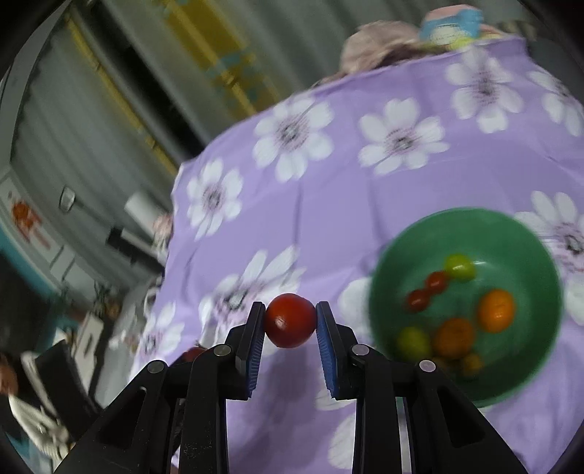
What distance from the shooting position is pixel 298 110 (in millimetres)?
532

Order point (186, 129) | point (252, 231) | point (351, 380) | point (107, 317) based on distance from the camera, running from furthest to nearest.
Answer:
point (107, 317) → point (186, 129) → point (252, 231) → point (351, 380)

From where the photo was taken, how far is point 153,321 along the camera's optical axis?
50.7 centimetres

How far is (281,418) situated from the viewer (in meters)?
0.218

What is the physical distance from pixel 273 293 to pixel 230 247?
0.853ft

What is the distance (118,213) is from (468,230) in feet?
6.055

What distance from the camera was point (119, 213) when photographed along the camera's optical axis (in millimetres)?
1281

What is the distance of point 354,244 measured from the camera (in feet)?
1.105

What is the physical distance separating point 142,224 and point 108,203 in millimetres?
498

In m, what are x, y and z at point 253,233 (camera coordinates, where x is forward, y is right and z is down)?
(0.536, -0.091, -0.040)

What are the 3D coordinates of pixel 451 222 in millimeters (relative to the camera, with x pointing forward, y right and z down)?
(208, 182, -31)

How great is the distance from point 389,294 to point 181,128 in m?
1.190

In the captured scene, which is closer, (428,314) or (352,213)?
(428,314)

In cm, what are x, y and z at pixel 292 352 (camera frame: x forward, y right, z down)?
(27.9, 0.3, 13.7)

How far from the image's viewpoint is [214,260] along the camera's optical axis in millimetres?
546

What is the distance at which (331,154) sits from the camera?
0.539m

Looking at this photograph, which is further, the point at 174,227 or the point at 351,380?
the point at 174,227

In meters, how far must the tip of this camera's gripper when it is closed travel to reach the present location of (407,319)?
0.166

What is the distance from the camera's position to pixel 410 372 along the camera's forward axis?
0.068 metres

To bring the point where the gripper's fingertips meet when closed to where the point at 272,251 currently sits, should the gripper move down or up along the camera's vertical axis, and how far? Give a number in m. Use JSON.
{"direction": "up", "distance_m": 0.033}

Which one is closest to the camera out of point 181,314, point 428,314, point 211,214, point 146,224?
point 428,314

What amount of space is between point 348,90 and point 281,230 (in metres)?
0.409

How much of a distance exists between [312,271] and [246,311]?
125mm

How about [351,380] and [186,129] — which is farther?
[186,129]

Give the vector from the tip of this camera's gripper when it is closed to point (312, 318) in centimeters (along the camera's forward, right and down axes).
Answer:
(-1.5, 1.0, 0.0)

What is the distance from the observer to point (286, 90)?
33.24 inches

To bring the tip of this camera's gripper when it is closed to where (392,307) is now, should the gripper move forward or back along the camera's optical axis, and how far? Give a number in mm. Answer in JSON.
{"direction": "forward", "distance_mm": 98}
